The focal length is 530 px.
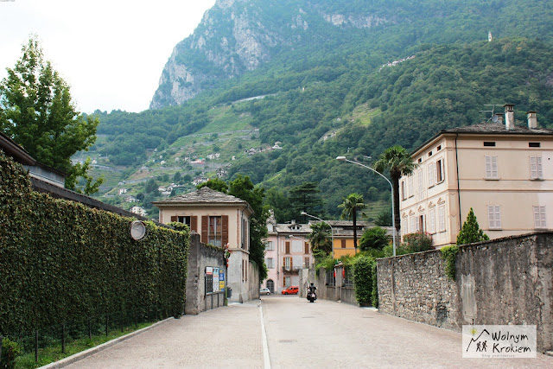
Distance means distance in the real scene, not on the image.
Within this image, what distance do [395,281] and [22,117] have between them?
63.9 feet

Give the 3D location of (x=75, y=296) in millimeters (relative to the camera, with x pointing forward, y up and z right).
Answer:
(11984, -2529, -4523)

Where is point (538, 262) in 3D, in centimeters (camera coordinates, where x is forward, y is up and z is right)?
(1112, -162, 548)

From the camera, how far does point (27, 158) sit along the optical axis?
43.9 feet

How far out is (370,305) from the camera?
3288 centimetres

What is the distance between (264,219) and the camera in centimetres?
5394

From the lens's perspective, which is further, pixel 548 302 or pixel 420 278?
pixel 420 278

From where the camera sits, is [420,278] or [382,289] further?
[382,289]

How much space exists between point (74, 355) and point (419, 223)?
117 ft

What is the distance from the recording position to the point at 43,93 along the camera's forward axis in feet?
87.9

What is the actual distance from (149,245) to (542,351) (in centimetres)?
1205

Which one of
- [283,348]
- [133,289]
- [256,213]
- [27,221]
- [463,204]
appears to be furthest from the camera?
[256,213]

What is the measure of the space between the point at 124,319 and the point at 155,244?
3693 mm

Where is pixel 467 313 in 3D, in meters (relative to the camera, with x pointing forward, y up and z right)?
(15.10, -3.65, 5.43)

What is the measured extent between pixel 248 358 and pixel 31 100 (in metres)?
20.8

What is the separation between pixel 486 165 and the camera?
37219 millimetres

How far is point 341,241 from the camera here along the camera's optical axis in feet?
254

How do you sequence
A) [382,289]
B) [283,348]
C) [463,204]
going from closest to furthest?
1. [283,348]
2. [382,289]
3. [463,204]

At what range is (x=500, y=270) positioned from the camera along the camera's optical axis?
42.5 ft

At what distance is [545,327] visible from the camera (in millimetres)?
10852

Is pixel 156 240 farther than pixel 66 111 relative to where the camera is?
No

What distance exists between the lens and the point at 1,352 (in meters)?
7.91

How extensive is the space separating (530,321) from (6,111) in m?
24.7
